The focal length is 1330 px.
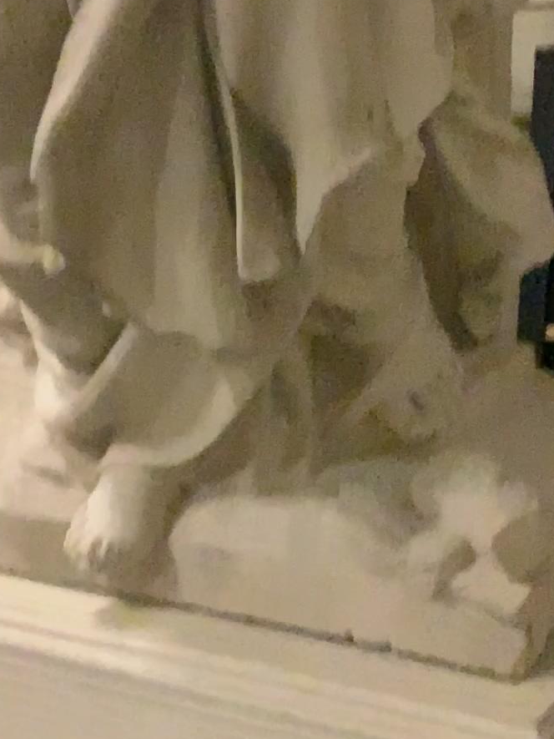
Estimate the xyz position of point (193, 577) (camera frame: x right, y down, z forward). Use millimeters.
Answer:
(-148, 367, 2411)

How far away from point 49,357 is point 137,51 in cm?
74

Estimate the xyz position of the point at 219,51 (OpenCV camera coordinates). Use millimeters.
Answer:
(-79, -430, 1782)

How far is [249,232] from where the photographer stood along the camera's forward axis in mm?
1841

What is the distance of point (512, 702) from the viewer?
203cm

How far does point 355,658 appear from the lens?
7.29 ft

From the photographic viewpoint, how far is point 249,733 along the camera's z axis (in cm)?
222

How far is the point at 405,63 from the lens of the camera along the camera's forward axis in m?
1.83

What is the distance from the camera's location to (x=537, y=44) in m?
3.41

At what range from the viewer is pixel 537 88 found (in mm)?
3362

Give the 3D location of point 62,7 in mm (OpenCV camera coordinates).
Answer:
(-311, -523, 1909)

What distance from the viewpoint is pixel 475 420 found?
2.28 metres

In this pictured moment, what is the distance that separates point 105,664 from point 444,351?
80 cm

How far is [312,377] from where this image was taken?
242cm
